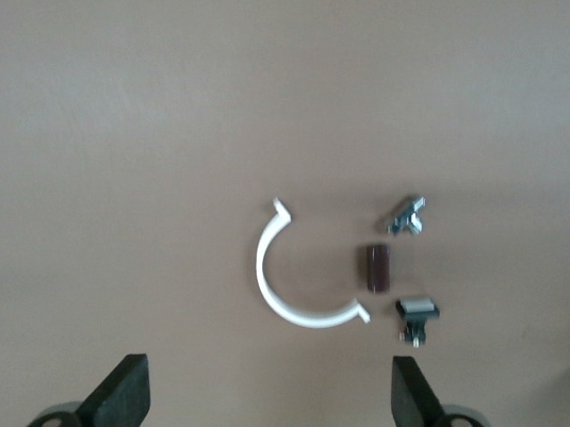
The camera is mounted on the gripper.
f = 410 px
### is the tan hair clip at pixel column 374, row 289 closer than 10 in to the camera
There isn't a tan hair clip in this view.

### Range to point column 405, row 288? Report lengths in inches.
approx. 22.1 in

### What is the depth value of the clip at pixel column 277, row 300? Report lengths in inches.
approx. 21.2 in

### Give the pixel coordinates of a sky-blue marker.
I can't spot any sky-blue marker.

